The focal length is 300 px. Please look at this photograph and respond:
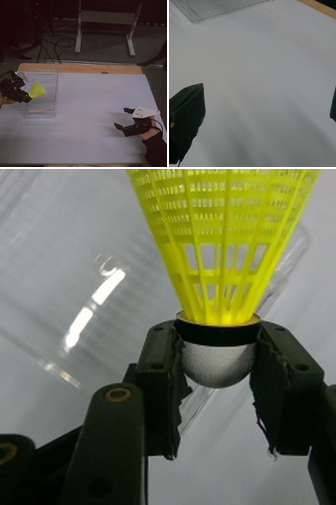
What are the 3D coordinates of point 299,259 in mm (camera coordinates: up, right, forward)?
(67, 112, 253)

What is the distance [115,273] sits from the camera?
0.264 metres

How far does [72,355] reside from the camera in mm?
262

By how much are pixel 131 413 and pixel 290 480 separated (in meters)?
0.230

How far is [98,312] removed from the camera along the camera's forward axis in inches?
10.36

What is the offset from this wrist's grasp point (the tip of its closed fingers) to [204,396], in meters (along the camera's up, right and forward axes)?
(-0.042, 0.014, 0.139)

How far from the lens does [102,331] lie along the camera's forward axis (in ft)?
0.859

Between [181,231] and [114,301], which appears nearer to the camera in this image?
[181,231]

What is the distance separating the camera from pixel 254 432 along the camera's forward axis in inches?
9.71

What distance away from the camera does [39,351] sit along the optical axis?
0.868 ft

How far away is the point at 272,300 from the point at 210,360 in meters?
0.180

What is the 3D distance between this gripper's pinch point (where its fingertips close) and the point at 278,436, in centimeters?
4.1

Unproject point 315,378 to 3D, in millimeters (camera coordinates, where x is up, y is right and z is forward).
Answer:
(-10, 36, 72)

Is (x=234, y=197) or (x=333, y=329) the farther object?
(x=333, y=329)

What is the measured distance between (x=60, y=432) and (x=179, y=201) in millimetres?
234

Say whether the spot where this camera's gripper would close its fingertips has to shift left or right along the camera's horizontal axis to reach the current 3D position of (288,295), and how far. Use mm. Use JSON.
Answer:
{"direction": "right", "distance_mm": 86}

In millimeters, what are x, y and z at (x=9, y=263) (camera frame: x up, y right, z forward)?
(64, -137, 271)

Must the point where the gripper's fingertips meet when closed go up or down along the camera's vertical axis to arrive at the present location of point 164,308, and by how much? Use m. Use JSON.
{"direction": "up", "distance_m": 0.032}

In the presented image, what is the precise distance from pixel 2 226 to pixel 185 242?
0.831ft

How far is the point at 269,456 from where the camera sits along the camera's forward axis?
24.4 centimetres

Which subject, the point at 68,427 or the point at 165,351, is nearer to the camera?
the point at 165,351

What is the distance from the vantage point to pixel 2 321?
10.57 inches

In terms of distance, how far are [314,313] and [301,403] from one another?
20.0cm

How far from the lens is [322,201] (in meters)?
0.255

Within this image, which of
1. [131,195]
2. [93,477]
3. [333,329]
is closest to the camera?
[93,477]

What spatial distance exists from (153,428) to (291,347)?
0.045 meters

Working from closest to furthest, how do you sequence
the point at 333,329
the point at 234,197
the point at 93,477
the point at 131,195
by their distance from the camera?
the point at 93,477, the point at 234,197, the point at 333,329, the point at 131,195
